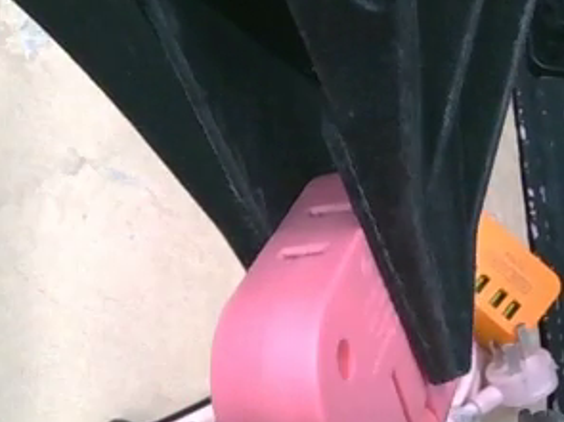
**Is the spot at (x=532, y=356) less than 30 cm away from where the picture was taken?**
No

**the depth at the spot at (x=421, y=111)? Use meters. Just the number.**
0.121

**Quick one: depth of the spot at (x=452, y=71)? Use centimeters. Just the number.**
13.0

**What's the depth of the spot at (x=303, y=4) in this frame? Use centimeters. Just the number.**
10.2

